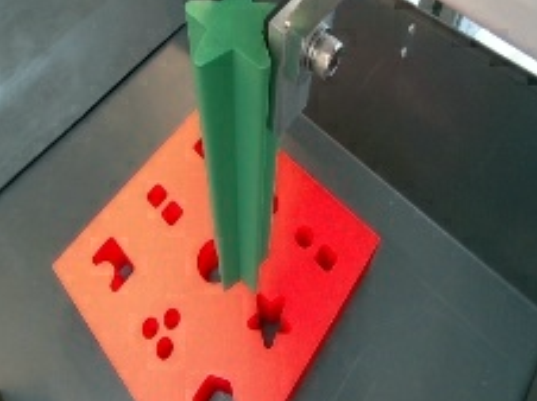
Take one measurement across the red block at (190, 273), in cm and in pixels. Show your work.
Actual size ≈ 23.0 cm
Endpoints: (110, 203), (303, 372)
Size in the image = √((303 − 110)² + (372 − 203)²) = 257 px
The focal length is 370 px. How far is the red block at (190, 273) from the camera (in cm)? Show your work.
Distance = focal length × actual size ÷ size in the image = 370 × 23.0 ÷ 257 = 33.1 cm
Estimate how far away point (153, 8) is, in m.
0.562
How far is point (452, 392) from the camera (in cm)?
33.7
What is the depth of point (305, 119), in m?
0.490
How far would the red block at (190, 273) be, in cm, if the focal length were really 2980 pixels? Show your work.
Distance = focal length × actual size ÷ size in the image = 2980 × 23.0 ÷ 257 = 266.7 cm
